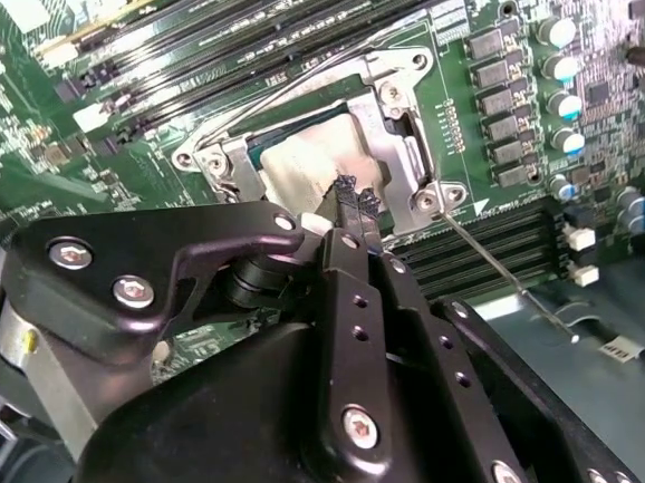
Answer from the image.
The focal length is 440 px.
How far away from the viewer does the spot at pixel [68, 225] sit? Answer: From the lens, the spot at pixel [68, 225] is about 0.077 meters away.
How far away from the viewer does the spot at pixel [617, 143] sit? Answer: From the lens, the spot at pixel [617, 143] is about 0.174 meters away.
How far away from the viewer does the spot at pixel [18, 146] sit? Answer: From the lens, the spot at pixel [18, 146] is about 0.166 meters away.
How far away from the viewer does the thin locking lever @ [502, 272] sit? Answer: From the lens, the thin locking lever @ [502, 272] is about 0.194 meters away.
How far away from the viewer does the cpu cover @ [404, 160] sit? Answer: From the lens, the cpu cover @ [404, 160] is about 0.159 meters away.
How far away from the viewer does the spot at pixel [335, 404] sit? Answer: From the lens, the spot at pixel [335, 404] is about 0.064 meters away.
